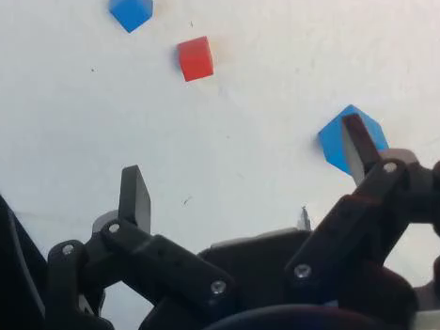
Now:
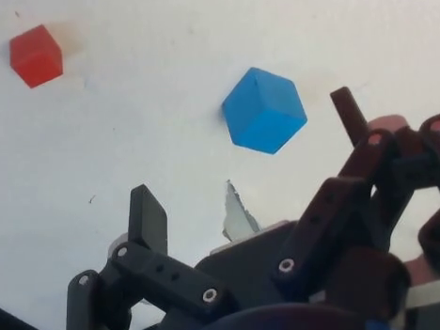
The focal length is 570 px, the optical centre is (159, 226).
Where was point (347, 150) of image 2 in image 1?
hidden
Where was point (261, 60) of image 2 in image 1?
[359, 100]
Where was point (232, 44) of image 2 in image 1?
[341, 81]
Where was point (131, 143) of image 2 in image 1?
[236, 152]
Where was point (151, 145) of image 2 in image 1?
[252, 158]
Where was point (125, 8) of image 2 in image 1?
[270, 35]
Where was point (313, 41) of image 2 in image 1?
[403, 92]
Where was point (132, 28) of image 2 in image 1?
[270, 52]
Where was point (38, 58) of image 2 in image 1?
[201, 57]
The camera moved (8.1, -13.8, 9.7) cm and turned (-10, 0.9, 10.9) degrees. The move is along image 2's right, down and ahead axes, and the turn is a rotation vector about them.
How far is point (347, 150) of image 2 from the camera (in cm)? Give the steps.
In image 1: hidden, so can't triangulate
Depth by eye: about 63.5 cm
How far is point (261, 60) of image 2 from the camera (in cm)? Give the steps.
In image 1: (359, 100)
Lens distortion: small
With the camera's turn undone = (359, 100) rotated by (10, -0.9, -10.9) degrees = (322, -46)
Disparity in y = -46 - 60 = -106 px
Pixels from centre = -46 - 226 = -272 px
Depth = (focal length * move down - pixels from centre * move ahead) / disparity = (570 * (-13.8) - (-272) * 9.7) / (-106) = (-7866 - (-2638.4)) / (-106) = -5227.6 / (-106) = 49.3 cm
